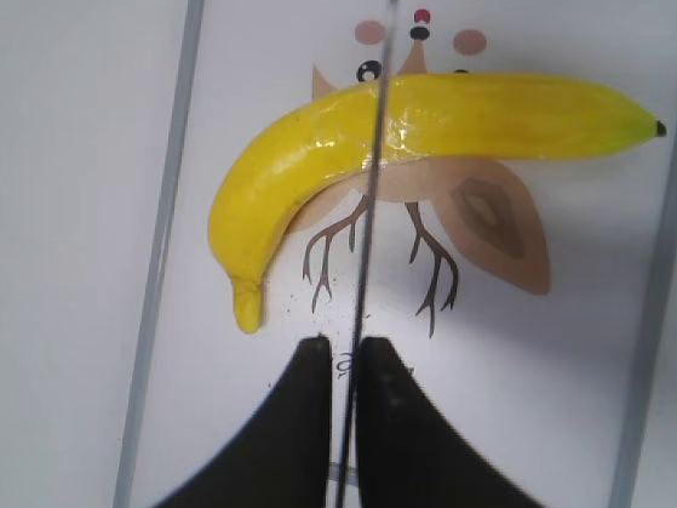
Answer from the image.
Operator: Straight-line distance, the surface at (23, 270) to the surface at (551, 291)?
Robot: 25.8 centimeters
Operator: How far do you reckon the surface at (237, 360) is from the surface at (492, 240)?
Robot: 12.9 centimeters
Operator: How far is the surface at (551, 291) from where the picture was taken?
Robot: 24.9 centimeters
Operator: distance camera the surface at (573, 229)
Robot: 24.6 centimeters
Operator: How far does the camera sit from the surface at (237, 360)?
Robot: 28.1 centimeters
